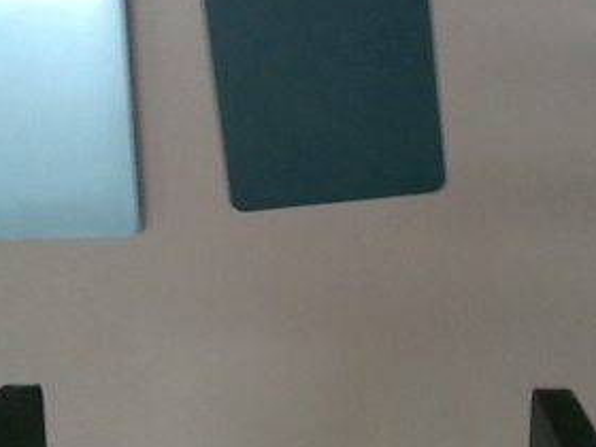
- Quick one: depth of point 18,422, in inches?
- It's about 5.7in away.
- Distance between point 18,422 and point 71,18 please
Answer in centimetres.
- About 48.8cm apart.
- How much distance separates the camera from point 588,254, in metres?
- It's about 0.629m away.
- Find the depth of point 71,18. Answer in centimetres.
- Somewhere near 58.4cm.
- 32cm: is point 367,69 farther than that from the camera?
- Yes.
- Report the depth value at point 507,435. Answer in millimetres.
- Estimated at 678mm.
